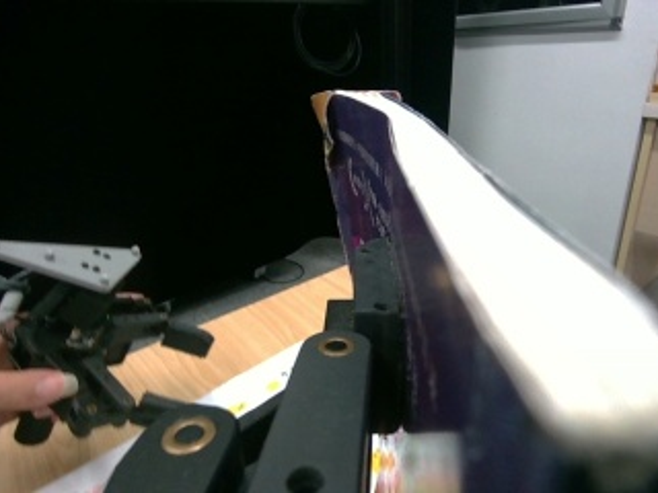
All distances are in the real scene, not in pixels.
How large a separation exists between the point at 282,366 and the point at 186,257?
1210 millimetres

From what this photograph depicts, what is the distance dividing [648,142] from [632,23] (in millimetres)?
337

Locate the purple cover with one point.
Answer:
(424, 296)

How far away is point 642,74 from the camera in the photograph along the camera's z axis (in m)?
1.19

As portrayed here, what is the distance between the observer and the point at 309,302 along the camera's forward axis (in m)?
0.58

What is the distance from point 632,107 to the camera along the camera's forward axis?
4.029 ft

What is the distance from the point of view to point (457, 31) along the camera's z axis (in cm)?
161.2

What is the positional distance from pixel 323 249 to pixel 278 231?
1.007 feet

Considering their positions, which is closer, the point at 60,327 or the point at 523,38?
the point at 60,327

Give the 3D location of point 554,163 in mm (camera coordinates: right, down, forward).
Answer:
(771, -285, 1462)

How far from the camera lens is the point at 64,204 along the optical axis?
1269mm

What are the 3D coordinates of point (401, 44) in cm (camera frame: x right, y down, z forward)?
(24.6, -67.4, 146.6)

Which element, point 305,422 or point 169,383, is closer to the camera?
point 305,422

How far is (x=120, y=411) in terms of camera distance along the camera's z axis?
0.971ft

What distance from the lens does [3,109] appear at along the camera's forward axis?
110.8 cm

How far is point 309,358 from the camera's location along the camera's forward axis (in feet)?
0.25

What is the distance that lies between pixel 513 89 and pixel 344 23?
62.8 cm

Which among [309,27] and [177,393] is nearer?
[177,393]
